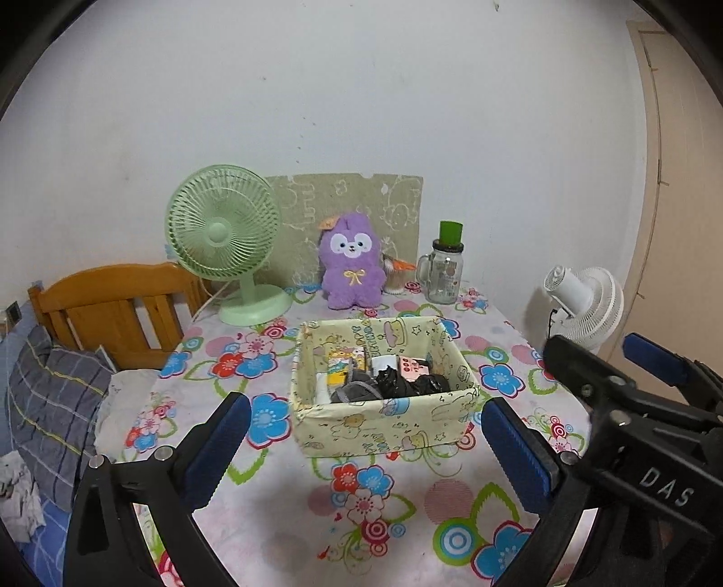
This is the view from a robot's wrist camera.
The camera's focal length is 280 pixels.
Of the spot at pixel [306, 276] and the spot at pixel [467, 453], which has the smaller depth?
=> The spot at pixel [467, 453].
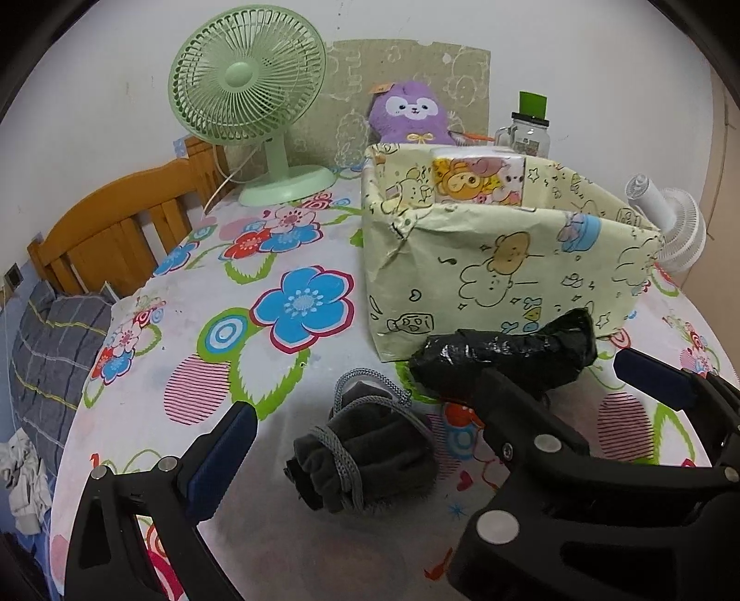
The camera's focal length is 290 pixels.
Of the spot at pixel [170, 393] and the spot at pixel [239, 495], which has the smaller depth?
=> The spot at pixel [239, 495].
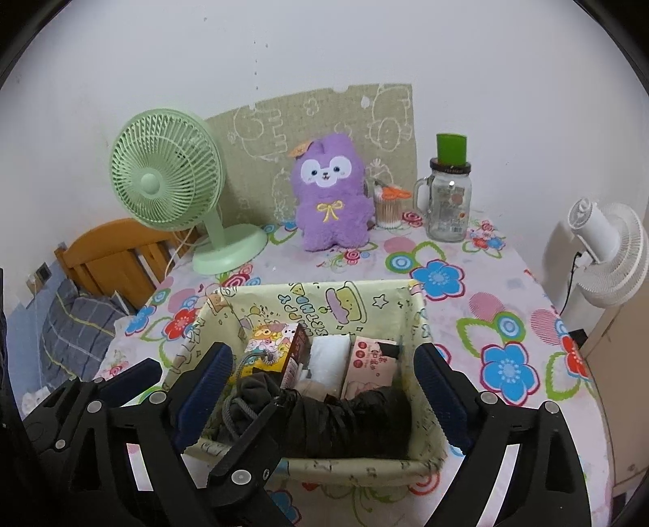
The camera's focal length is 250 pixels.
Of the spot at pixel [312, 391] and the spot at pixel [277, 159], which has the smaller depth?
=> The spot at pixel [312, 391].
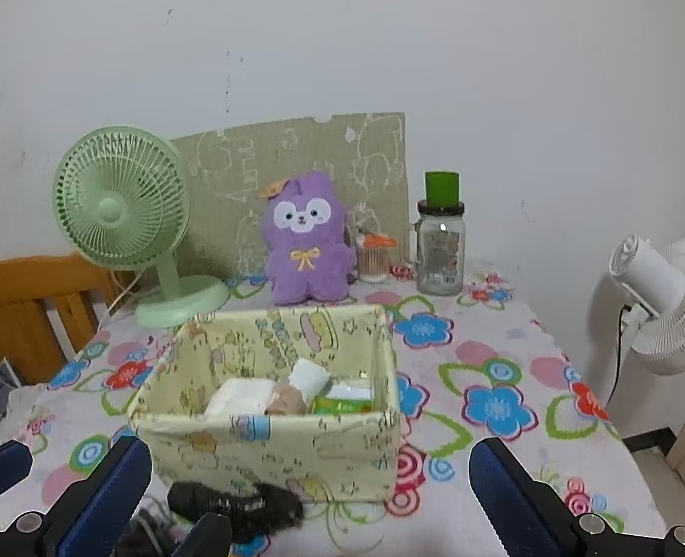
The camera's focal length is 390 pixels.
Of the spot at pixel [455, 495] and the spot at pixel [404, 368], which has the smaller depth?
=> The spot at pixel [455, 495].
